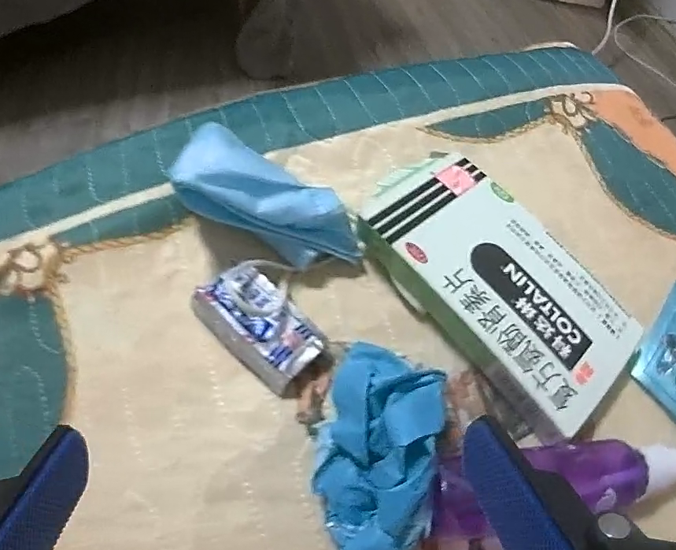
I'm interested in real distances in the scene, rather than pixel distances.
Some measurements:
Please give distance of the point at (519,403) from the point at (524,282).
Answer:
roughly 48 millimeters
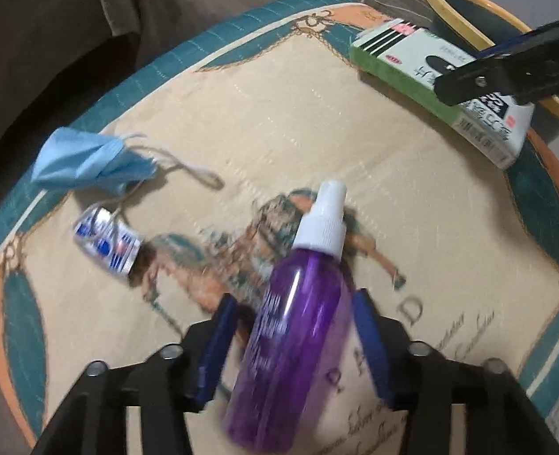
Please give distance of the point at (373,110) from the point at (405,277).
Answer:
roughly 106 millimeters
